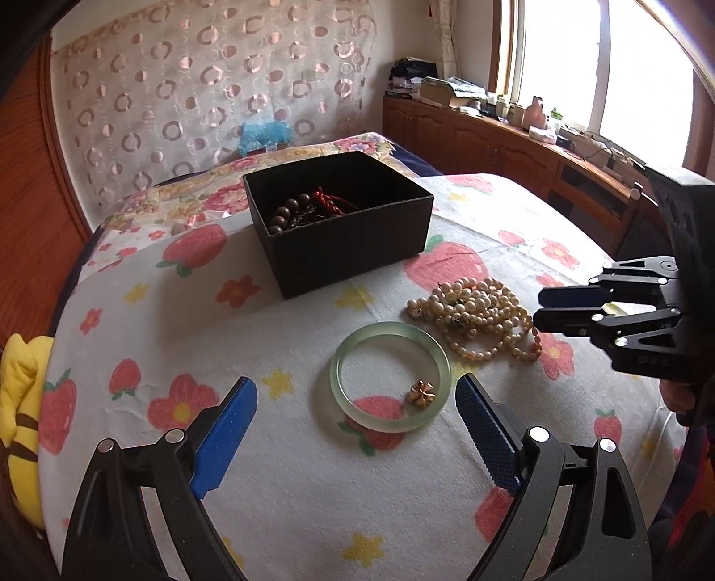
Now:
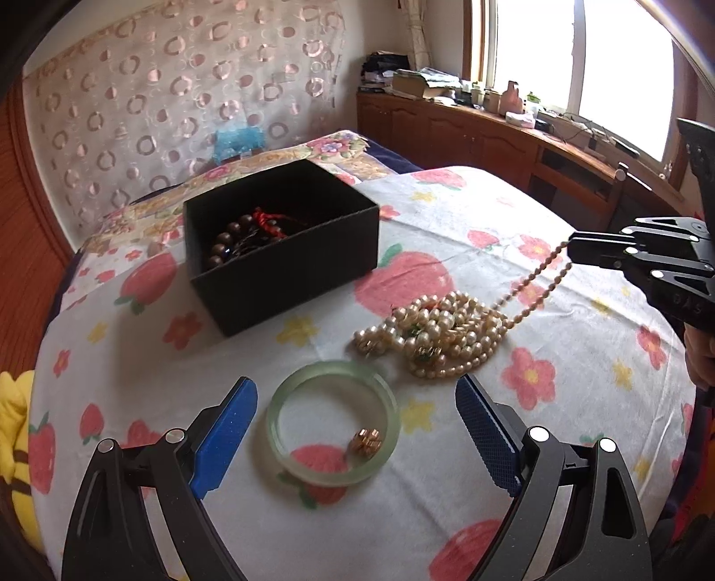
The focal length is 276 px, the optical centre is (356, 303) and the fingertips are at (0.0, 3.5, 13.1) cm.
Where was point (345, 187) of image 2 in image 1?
[400, 177]
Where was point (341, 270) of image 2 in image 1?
[394, 249]
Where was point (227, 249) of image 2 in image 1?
[285, 221]
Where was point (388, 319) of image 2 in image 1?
[437, 292]
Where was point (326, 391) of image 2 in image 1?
[384, 349]
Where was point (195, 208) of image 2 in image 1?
[253, 183]
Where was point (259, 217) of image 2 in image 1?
[320, 196]
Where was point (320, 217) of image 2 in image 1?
[374, 201]
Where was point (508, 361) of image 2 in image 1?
[534, 338]
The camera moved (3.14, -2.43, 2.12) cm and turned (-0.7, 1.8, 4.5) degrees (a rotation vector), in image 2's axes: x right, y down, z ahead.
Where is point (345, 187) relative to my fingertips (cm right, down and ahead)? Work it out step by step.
In image 1: (400, 177)
Lens distortion: too large to triangulate
Estimated depth ≈ 19.8 cm
Right of the camera ≈ -0.9 cm
Down from the camera ≈ -8.9 cm
Offset = (right, down, depth) - fingertips = (-0.9, -8.9, 19.8) - (0.0, 3.5, 13.1) = (-0.9, -12.4, 6.7) cm
Between the fingers? no
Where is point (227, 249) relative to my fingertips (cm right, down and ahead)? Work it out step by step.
In image 1: (285, 221)
Lens distortion: too large to triangulate
Estimated depth ≈ 20.0 cm
Right of the camera ≈ -10.4 cm
Down from the camera ≈ -4.3 cm
Offset = (right, down, depth) - fingertips = (-10.4, -4.3, 20.0) - (0.0, 3.5, 13.1) = (-10.4, -7.8, 6.9) cm
Between the fingers? no
